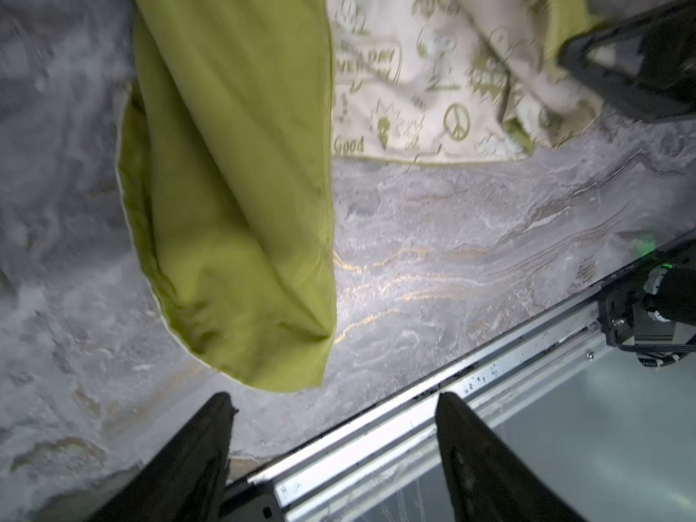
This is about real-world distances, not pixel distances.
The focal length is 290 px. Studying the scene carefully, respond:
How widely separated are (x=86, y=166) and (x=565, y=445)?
537 mm

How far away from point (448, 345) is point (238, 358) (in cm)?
20.2

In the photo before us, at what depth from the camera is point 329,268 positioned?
0.646 feet

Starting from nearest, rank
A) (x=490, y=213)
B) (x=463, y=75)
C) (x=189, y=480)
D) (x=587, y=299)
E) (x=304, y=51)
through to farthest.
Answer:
(x=189, y=480), (x=304, y=51), (x=463, y=75), (x=490, y=213), (x=587, y=299)

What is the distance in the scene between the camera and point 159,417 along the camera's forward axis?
217mm

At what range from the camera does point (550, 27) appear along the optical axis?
201mm

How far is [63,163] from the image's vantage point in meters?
0.177

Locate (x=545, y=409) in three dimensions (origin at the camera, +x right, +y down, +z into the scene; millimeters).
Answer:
(225, 158, 349)

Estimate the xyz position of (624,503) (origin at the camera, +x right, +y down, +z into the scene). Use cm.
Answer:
(37.2, 30.5, 42.1)

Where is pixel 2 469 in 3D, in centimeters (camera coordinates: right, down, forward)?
(-22.9, 12.9, 19.0)

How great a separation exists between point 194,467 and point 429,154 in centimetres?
25.6

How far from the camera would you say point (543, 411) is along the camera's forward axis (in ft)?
1.142

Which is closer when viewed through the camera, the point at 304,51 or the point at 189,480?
the point at 189,480

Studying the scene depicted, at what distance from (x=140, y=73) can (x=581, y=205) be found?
0.420 m

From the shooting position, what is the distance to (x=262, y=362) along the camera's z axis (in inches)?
7.42

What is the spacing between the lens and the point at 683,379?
1.416 ft

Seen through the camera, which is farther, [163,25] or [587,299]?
[587,299]

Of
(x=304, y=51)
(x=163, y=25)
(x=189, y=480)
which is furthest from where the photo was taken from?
(x=304, y=51)

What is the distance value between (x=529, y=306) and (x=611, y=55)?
0.708 feet

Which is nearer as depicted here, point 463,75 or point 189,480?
point 189,480

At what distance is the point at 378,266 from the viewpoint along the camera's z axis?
25.8cm

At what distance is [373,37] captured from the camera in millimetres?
228

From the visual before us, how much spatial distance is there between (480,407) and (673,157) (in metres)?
0.373
